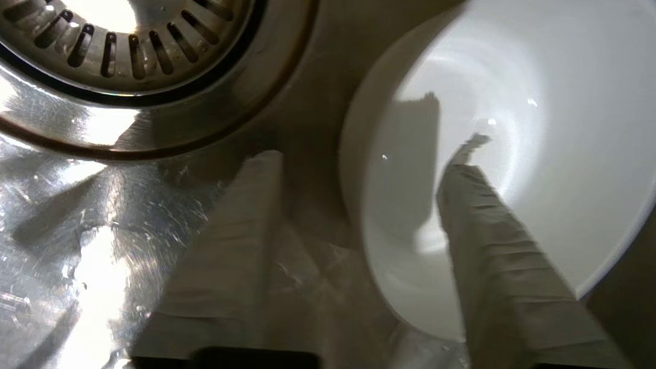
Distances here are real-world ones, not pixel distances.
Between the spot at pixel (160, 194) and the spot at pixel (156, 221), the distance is 1.0 cm.
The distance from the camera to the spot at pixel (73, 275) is 13.6 cm.
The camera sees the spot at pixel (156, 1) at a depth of 12.6 cm.
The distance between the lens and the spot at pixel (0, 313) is 13.6 cm.
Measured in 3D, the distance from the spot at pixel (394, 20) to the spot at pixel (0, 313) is 18.2 cm.
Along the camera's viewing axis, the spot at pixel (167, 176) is 14.2 cm out.
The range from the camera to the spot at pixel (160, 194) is 14.1 cm.
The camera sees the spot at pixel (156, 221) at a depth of 14.1 cm.
